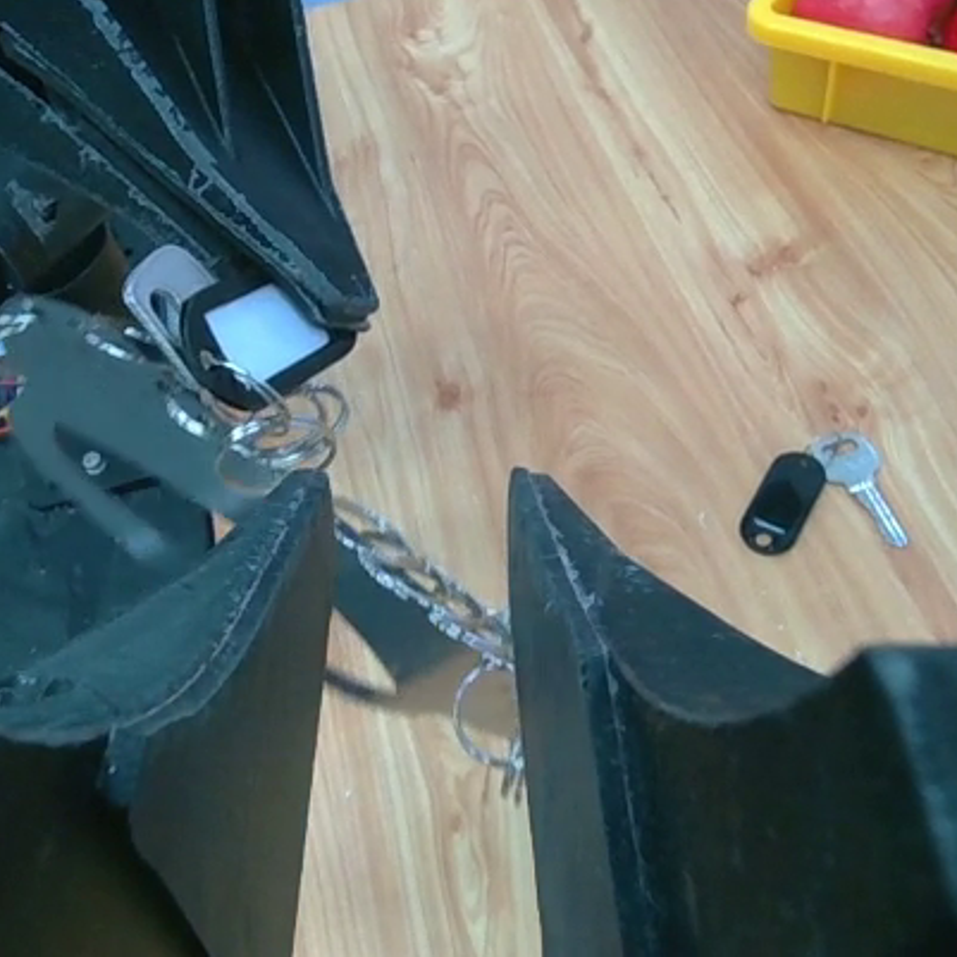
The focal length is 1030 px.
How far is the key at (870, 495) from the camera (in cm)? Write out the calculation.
Physical size ≈ 5.2 cm
Edges: (834, 436), (903, 547)
Apparent size = √((903 − 834)² + (547 − 436)²) = 131 px
Distance = focal length × physical size ÷ apparent size = 1030 × 5.2 ÷ 131 = 40.9 cm
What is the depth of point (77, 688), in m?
0.072
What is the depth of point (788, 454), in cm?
41.7
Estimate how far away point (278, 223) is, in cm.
18.1
